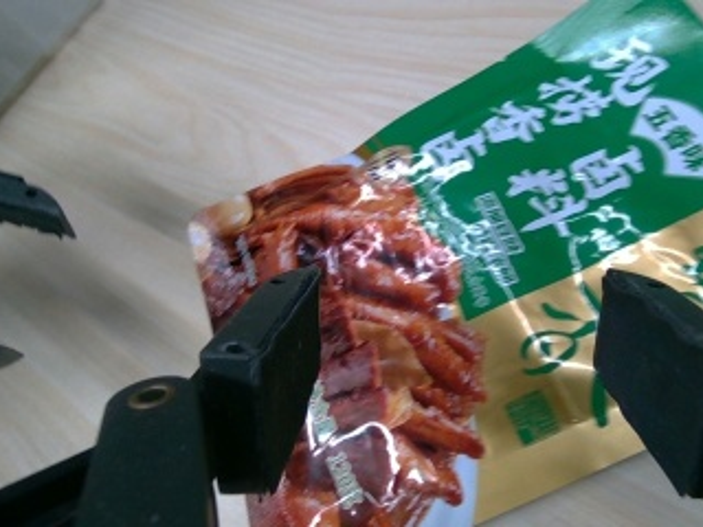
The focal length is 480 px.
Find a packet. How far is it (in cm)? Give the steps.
Location: (585, 163)
Edge pixels: (445, 93), (610, 462)
Apparent size = sqrt((610 - 445)^2 + (462 - 93)^2) = 404 px
True size ≈ 15.8 cm
Distance from the camera = focal length * true size / apparent size = 480 * 15.8 / 404 = 18.8 cm
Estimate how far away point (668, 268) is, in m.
0.158
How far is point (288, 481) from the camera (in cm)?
16.1
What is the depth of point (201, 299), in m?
0.210
